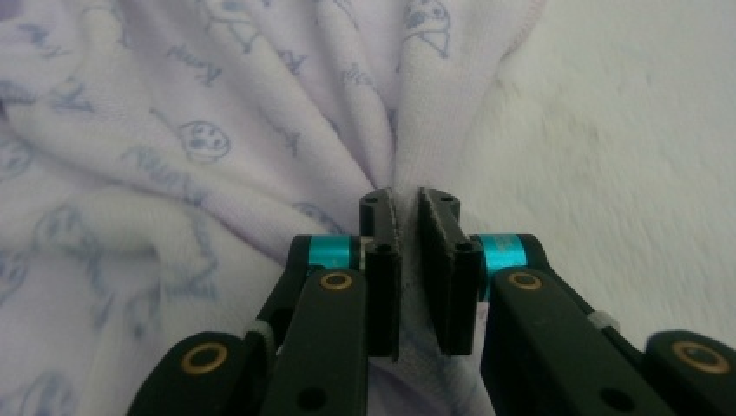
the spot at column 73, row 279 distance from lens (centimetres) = 10.6
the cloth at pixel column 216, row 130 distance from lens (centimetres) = 12.5
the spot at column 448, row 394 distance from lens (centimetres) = 8.4
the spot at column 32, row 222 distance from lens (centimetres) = 11.1
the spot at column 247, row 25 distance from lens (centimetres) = 13.7
